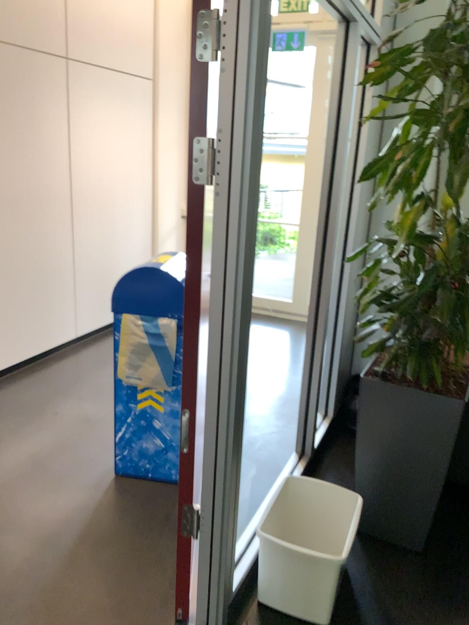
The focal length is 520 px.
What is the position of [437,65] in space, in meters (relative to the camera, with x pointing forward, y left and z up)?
(1.82, -0.71, 0.83)

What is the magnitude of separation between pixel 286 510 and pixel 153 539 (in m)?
0.57

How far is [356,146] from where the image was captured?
8.94 ft

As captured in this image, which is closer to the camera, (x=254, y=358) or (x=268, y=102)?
(x=254, y=358)

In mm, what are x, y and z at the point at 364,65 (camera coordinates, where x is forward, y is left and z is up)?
(2648, -658, 1210)

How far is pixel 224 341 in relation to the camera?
1505 mm

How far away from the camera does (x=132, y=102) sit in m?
4.43

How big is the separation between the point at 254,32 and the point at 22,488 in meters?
2.20

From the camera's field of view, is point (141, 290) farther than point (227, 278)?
Yes

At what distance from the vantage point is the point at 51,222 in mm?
3770

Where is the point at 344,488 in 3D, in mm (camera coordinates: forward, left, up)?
(2225, -470, -775)

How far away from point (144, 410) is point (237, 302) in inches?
48.1

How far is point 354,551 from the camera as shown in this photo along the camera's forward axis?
7.27 ft

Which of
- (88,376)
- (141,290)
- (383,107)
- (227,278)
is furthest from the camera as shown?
(88,376)

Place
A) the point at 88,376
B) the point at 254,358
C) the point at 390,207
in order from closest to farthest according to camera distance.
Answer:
the point at 390,207
the point at 254,358
the point at 88,376

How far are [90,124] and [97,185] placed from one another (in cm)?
46

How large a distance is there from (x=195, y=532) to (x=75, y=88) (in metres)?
3.26

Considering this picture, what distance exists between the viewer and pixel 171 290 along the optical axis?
91.7 inches

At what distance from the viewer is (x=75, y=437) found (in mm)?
2914

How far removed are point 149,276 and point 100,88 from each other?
2355 mm

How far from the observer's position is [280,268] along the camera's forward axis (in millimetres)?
2559

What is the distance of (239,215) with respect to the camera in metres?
1.36

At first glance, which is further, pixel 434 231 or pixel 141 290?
pixel 141 290
